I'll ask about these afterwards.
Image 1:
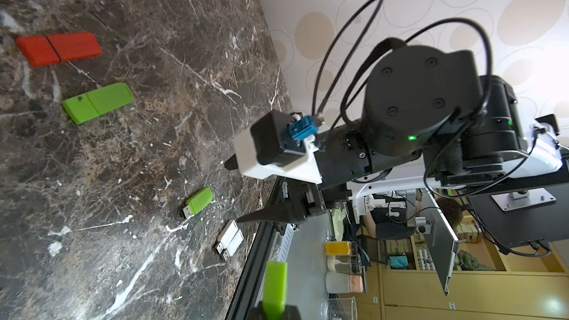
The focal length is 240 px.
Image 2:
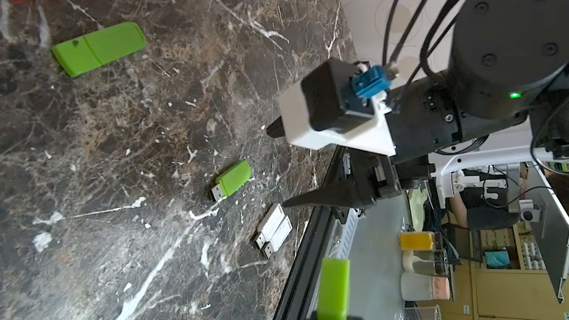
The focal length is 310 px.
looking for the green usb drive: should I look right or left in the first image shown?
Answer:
Left
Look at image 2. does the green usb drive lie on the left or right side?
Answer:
Left
